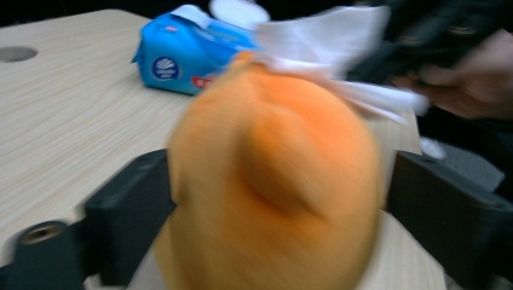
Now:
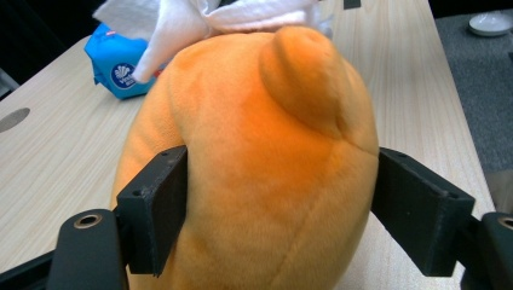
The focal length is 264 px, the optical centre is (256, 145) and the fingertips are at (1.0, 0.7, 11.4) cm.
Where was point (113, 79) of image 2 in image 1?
[152, 66]
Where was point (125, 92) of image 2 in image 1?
[155, 81]
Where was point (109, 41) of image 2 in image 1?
[167, 35]
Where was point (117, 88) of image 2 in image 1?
[150, 76]
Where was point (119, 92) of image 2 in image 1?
[149, 79]
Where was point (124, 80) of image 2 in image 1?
[161, 72]
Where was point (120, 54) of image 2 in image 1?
[172, 50]
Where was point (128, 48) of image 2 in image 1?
[183, 49]
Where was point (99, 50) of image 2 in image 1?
[154, 37]
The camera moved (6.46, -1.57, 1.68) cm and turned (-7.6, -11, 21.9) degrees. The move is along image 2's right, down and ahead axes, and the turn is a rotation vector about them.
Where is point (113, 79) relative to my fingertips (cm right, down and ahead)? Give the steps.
Match in image 1: (152, 66)
Lens distortion: small
Corrected for the turn = (152, 66) rotated by (7.6, 11, -21.9) degrees = (176, 68)
Disparity in x = 176 - 113 = 63 px
Pixels from centre = 176 - 256 = -80 px
Depth = (focal length * move right - pixels from centre * move ahead) / disparity = (264 * 6.46 - (-80) * 1.68) / 63 = (1705.44 - (-134.4)) / 63 = 1839.84 / 63 = 29.2 cm
Right of the camera ≈ -16.0 cm
Down from the camera ≈ -7.4 cm
Offset = (right, down, depth) - fingertips = (-16.0, -7.4, 29.2) - (1.0, 0.7, 11.4) = (-17.0, -8.1, 17.8) cm
If I closed now, would that point be between the fingertips? no
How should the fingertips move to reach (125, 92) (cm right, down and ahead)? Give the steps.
Match in image 1: (155, 81)
Lens distortion: small
Corrected for the turn = (155, 81) rotated by (7.6, 11, -21.9) degrees = (184, 81)
Disparity in x = 184 - 125 = 59 px
Pixels from centre = 184 - 256 = -72 px
Depth = (focal length * move right - pixels from centre * move ahead) / disparity = (264 * 6.46 - (-72) * 1.68) / 59 = (1705.44 - (-120.96)) / 59 = 1826.4 / 59 = 31.0 cm
Right of the camera ≈ -15.6 cm
Down from the camera ≈ -6.3 cm
Offset = (right, down, depth) - fingertips = (-15.6, -6.3, 31.0) - (1.0, 0.7, 11.4) = (-16.6, -7.0, 19.6) cm
If I closed now, would that point be between the fingertips? no
